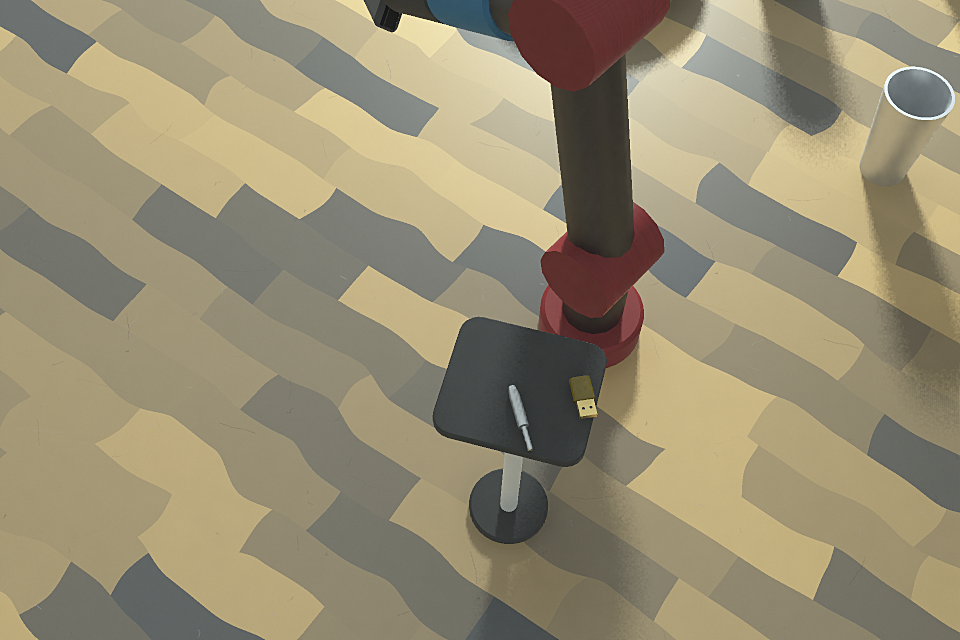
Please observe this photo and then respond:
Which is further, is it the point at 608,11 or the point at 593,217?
the point at 593,217

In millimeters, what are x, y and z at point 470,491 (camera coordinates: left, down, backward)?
(8, 147, -1033)

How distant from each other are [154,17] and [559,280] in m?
0.594

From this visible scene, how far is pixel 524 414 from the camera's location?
81.7cm

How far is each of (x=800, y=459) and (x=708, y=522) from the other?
0.105 metres

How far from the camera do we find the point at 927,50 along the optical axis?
51.45 inches

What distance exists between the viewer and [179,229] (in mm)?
1166

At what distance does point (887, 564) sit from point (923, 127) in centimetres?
40.7

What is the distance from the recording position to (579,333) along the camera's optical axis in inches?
42.31

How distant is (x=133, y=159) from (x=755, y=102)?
645 millimetres

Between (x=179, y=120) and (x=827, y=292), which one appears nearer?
(x=827, y=292)

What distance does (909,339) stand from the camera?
3.672 ft

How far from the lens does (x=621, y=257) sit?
98.2 centimetres

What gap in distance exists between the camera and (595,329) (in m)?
1.068

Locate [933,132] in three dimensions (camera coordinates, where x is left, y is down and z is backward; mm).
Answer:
(-429, -177, -1135)

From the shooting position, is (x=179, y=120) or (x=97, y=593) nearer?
(x=97, y=593)

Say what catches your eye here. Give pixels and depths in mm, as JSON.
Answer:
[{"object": "plug", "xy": [583, 396], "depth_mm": 824}]

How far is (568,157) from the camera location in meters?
0.901
